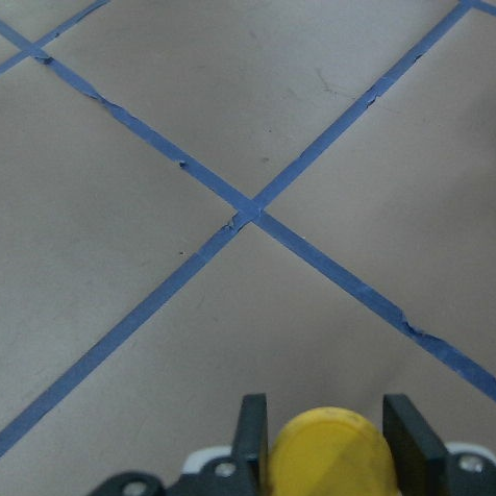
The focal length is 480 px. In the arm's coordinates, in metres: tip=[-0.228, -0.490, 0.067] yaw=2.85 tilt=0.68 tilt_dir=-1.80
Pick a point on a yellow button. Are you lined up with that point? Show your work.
Yellow button: at (330, 459)
Spot straight below the gripper: (326, 424)
Error right in the image ~ 0.000 m
Error up in the image ~ -0.014 m
Image right, in the arm's axes = (cos(yaw), sin(yaw)) = (cos(2.85), sin(2.85)) = (-0.958, 0.287)
Image up, in the arm's axes = (-sin(yaw), cos(yaw)) = (-0.287, -0.958)
Move = error right * image right + error up * image up = 0.000 * (-0.958, 0.287) + (-0.014) * (-0.287, -0.958) = (0.004, 0.013) m
New position = tip + move = (-0.228, -0.490) + (0.004, 0.013) = (-0.224, -0.477) m
Length of the move = sqrt(0.004**2 + 0.013**2) = 0.014 m
Lined up (within 0.02 m)? 0.014 < 0.02, so yes
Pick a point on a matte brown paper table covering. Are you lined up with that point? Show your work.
Matte brown paper table covering: at (164, 126)
Spot straight below the gripper: (326, 424)
Error right in the image ~ -0.098 m
Error up in the image ~ 0.208 m
Image right, in the arm's axes = (cos(yaw), sin(yaw)) = (cos(2.85), sin(2.85)) = (-0.958, 0.287)
Image up, in the arm's axes = (-sin(yaw), cos(yaw)) = (-0.287, -0.958)
Move = error right * image right + error up * image up = -0.098 * (-0.958, 0.287) + 0.208 * (-0.287, -0.958) = (0.034, -0.227) m
New position = tip + move = (-0.228, -0.490) + (0.034, -0.227) = (-0.194, -0.717) m
Length of the move = sqrt(0.034**2 + (-0.227)**2) = 0.230 m
Lined up (within 0.02 m)? 0.230 >= 0.02, so no
